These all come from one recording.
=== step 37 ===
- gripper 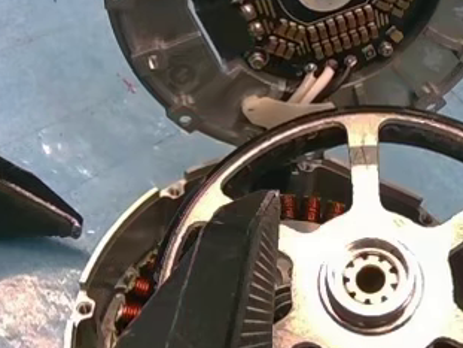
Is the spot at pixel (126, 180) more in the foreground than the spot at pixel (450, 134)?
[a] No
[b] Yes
a
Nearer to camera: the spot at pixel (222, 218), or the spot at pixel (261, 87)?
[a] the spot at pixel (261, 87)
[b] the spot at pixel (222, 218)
b
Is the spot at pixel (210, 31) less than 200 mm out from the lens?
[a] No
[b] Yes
b
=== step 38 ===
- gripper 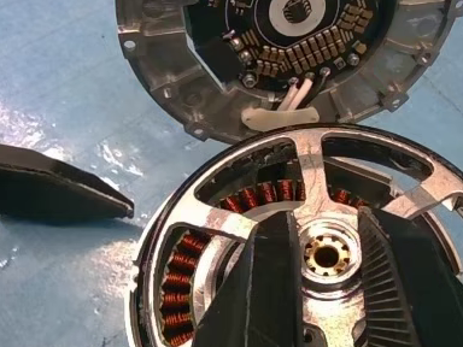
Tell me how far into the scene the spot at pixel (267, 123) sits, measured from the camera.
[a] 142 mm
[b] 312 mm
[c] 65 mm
a
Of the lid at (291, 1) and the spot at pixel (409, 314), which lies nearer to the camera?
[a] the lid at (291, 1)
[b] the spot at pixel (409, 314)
b
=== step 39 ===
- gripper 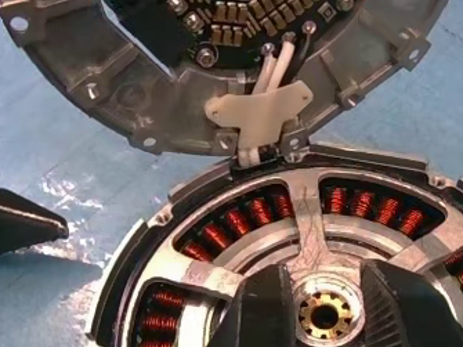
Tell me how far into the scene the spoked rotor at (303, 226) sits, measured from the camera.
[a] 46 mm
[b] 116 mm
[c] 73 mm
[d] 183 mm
b
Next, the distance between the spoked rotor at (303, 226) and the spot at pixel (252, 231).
12 mm
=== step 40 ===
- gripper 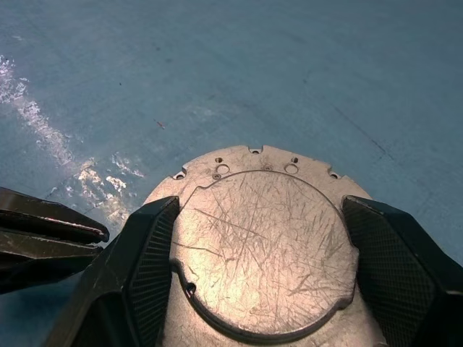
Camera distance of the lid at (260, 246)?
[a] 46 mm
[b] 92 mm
b
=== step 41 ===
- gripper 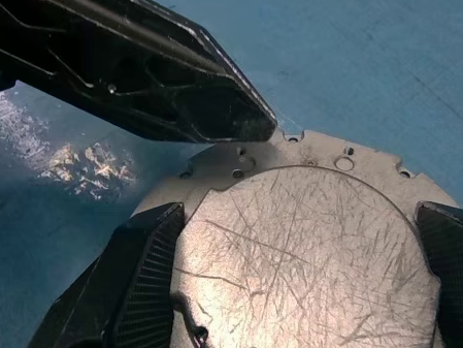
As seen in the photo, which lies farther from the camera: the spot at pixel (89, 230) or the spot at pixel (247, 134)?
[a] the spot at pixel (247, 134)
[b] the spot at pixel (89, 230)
b
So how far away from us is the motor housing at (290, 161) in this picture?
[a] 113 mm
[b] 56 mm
a
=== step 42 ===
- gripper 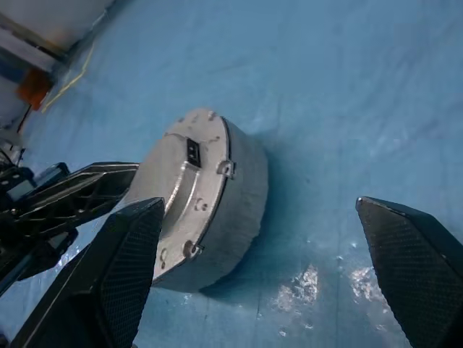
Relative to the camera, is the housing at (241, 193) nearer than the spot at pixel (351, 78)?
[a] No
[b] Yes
b
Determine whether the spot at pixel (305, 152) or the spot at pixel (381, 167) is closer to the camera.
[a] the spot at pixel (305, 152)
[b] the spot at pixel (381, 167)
b
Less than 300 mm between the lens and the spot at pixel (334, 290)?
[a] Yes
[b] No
a
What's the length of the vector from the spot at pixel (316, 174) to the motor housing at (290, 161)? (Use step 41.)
10 mm
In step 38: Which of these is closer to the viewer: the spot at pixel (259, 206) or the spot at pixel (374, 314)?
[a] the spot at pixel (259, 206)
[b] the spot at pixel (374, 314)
b
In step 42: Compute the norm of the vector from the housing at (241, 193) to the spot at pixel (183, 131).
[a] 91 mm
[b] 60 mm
b
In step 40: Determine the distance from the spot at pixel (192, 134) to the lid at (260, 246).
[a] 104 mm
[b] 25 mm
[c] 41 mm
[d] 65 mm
a
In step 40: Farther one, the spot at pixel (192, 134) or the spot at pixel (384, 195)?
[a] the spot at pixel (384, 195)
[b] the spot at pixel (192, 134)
b
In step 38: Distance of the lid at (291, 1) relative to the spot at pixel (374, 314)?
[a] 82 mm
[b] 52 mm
a
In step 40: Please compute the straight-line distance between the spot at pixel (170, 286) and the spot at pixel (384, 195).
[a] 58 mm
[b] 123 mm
b
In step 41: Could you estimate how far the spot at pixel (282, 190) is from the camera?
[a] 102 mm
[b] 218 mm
a
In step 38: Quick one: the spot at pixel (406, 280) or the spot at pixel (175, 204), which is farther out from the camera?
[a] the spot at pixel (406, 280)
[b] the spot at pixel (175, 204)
b
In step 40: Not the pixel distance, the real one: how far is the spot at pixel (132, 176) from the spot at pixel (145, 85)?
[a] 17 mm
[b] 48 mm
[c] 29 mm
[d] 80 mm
d
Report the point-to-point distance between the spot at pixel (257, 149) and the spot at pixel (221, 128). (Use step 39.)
10 mm
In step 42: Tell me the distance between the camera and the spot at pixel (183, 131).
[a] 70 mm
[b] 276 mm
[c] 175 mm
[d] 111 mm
c
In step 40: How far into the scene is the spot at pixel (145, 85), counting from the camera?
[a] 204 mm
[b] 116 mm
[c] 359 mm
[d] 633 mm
a
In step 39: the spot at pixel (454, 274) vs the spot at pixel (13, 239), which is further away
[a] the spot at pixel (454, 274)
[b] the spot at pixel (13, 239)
b
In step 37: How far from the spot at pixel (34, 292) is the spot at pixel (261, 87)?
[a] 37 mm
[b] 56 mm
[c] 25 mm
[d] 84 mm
d
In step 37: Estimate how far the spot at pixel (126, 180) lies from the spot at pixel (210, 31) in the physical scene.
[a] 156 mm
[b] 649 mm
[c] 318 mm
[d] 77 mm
d
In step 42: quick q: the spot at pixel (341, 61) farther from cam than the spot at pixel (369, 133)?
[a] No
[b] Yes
b
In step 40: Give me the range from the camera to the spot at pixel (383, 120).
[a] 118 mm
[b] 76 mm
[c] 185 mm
c
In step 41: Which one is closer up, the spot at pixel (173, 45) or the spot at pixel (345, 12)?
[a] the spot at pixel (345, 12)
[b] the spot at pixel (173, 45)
b
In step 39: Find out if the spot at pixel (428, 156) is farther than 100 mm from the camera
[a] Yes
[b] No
a
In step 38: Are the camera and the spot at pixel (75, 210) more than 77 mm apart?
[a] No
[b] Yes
b
